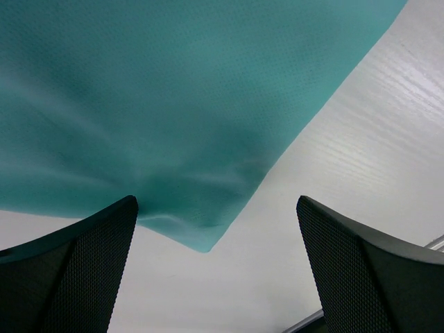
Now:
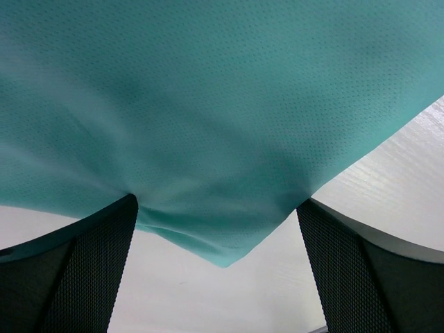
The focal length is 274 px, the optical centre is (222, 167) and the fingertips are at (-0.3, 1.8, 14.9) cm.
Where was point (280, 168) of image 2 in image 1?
[236, 140]
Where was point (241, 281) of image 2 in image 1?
[231, 269]
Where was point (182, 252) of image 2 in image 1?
[166, 241]
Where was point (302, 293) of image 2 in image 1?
[298, 280]
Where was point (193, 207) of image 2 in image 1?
[166, 186]
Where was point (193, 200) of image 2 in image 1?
[165, 179]
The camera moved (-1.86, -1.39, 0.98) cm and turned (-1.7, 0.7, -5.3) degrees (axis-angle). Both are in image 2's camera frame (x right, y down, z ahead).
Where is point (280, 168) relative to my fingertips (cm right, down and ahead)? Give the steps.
Match in image 1: (236, 140)
Lens distortion: small
Without the rotation = (236, 140) rotated by (1.7, -0.7, 5.3) degrees = (236, 133)
Parallax in x = 236 - 280 = -44 px
Pixels from centre = 236 - 222 = 14 px
Depth = (focal length * move right - pixels from centre * move ahead) / parallax = (274 * (-1.86) - 14 * 0.98) / (-44) = (-509.64 - 13.72) / (-44) = -523.36 / (-44) = 11.9 cm
Right of the camera = (x - centre x) * depth / focal length = (280 - 222) * 11.9 / 274 = 2.5 cm
Down from the camera = (y - centre y) * depth / focal length = (168 - 167) * 11.9 / 274 = 0.0 cm
From the fingertips = (right, down, depth) - fingertips = (2.5, 0.0, 11.9) - (-0.3, 1.8, 14.9) = (2.8, -1.8, -3.0) cm
Would closing now pinch that exact spot? no
